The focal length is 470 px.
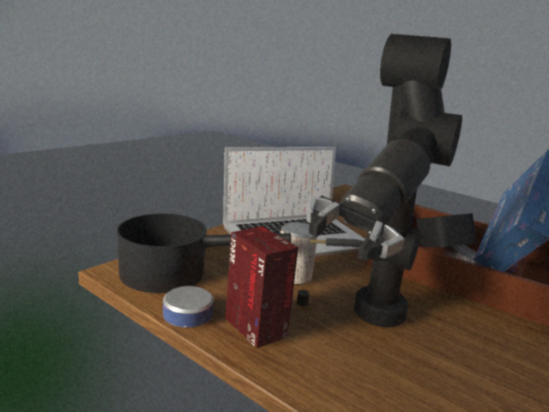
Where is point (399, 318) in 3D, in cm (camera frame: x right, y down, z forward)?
(22.0, 19.9, 82.6)

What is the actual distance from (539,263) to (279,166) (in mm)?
678

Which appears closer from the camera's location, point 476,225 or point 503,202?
point 503,202

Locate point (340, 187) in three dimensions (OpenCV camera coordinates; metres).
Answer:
(0.230, -0.065, 1.644)

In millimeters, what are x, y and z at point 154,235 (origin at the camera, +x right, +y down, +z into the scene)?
(-254, 63, 996)

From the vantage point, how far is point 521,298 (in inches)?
35.41

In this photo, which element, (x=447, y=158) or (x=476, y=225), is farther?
(x=476, y=225)

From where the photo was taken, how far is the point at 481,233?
118.9 centimetres

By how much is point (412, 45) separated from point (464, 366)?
0.50 metres

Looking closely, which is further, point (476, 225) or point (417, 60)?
point (476, 225)

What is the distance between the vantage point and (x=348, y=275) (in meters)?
1.01

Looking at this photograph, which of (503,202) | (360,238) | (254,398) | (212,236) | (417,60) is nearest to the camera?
(417,60)

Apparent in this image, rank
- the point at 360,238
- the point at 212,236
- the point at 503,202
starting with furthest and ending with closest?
the point at 360,238 → the point at 503,202 → the point at 212,236

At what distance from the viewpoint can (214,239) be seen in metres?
0.89

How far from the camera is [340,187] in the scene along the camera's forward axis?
5.398 ft

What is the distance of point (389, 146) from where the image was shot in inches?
24.04

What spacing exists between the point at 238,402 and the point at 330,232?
1005 mm

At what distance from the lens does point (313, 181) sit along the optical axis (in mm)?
1272

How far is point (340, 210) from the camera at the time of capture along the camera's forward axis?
0.56 meters

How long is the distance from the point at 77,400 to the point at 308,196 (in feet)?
4.10

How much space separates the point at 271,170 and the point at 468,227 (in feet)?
1.61

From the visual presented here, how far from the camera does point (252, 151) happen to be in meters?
1.18

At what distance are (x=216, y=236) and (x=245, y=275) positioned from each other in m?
0.18
